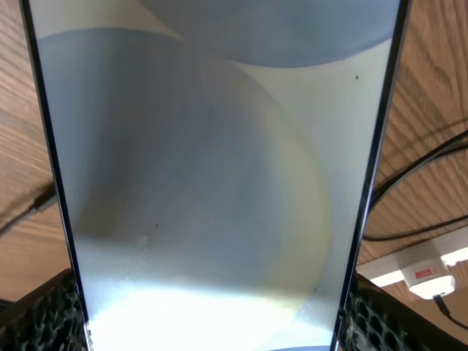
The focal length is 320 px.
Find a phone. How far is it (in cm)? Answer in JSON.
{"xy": [213, 95], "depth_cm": 6.8}
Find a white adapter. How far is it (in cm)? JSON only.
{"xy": [417, 265], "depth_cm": 39.1}
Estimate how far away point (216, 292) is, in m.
0.086
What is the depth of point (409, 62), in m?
0.175
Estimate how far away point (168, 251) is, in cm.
8.3
